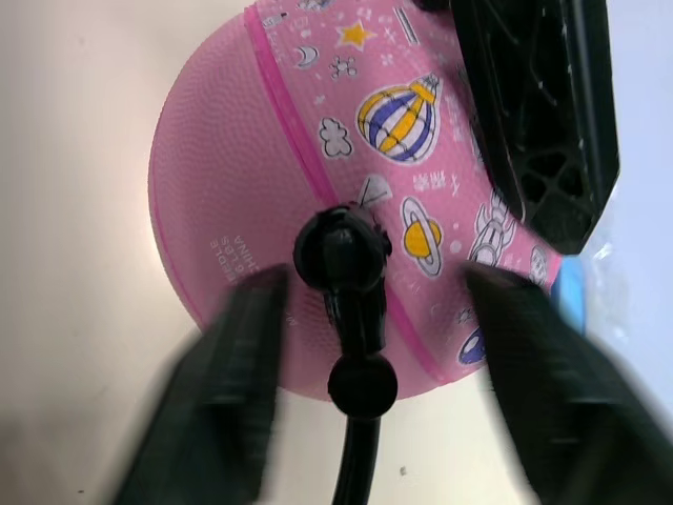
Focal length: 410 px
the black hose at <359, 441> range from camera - 10.3 centimeters
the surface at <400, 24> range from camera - 10.9 centimeters
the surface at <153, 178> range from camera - 12.1 centimeters
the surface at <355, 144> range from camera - 10.2 centimeters
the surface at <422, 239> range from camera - 10.2 centimeters
